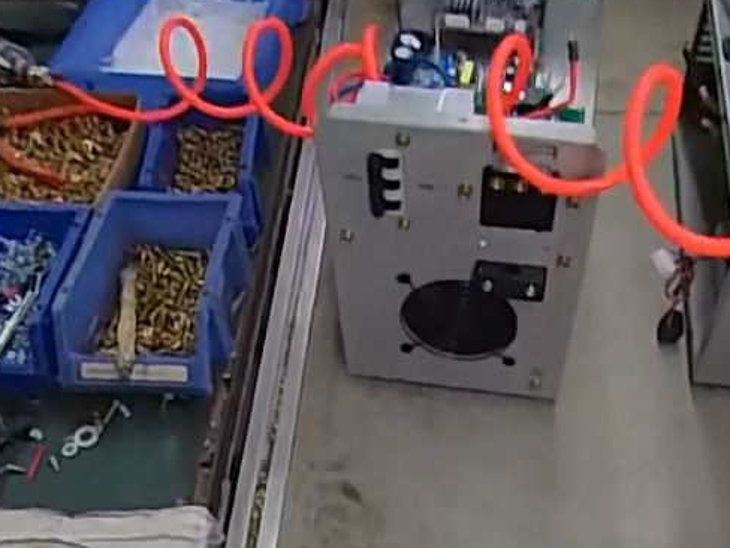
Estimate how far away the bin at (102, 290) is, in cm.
72.3
